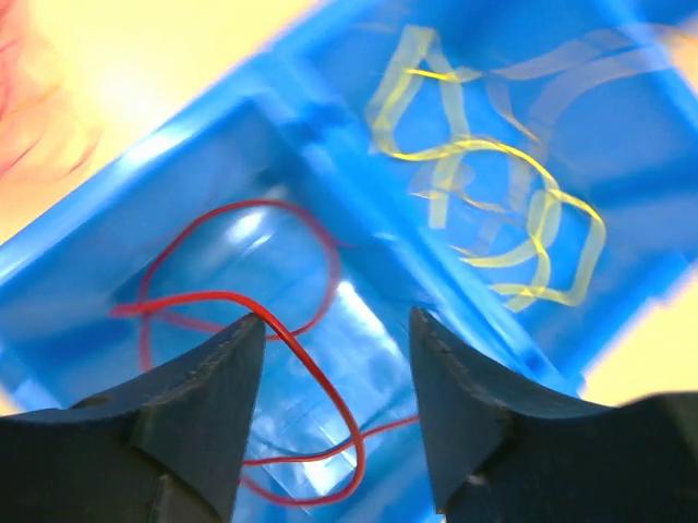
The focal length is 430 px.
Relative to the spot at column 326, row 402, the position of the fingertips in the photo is higher.
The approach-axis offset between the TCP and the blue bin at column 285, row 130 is 69 millimeters.
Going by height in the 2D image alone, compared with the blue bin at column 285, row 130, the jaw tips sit lower.
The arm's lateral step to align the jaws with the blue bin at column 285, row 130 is 21 millimeters left.
